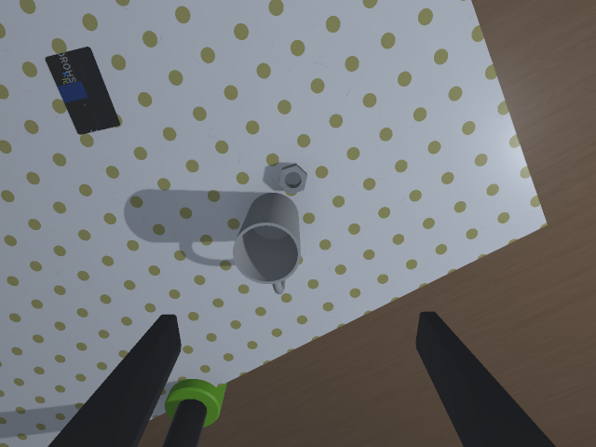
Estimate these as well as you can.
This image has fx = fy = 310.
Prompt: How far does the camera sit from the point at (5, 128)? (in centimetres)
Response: Roughly 37.7 cm.

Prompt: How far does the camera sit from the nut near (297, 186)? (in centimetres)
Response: Roughly 39.1 cm.

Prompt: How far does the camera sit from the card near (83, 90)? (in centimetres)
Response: Roughly 36.4 cm.

